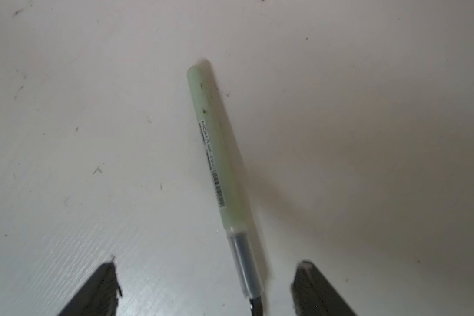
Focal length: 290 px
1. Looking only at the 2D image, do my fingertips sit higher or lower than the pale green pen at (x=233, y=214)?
lower
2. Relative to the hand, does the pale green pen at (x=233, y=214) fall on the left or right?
right
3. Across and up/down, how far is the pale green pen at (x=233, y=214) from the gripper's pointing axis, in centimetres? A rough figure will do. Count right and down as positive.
[2, 2]
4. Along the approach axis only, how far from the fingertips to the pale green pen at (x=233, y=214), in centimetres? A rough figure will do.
5
